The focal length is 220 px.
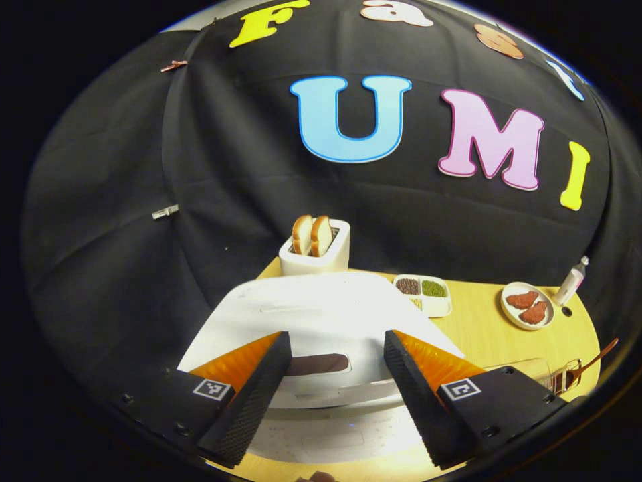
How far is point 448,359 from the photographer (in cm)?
8.8

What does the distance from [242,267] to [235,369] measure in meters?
0.739

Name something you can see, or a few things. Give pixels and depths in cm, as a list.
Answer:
- white toaster (313, 266): 43.4 cm

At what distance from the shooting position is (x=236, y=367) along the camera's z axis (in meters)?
0.092

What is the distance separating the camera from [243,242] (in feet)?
2.386

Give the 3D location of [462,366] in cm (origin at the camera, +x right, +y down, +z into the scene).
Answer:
(7.4, 7.6, 7.6)

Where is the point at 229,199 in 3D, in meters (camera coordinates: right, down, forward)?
(-0.306, -0.159, 0.658)

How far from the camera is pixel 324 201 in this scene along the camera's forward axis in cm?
61.0

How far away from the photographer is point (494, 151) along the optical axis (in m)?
0.389

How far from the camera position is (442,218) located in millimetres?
534

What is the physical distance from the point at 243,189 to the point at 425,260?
62.9cm

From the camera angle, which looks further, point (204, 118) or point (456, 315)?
point (204, 118)

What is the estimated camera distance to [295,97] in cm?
47.9

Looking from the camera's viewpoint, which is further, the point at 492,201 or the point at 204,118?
the point at 204,118

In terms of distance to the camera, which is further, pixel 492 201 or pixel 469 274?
pixel 469 274

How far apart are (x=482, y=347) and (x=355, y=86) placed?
80.6 cm

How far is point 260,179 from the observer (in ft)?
1.993

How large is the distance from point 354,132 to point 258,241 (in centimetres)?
49.8
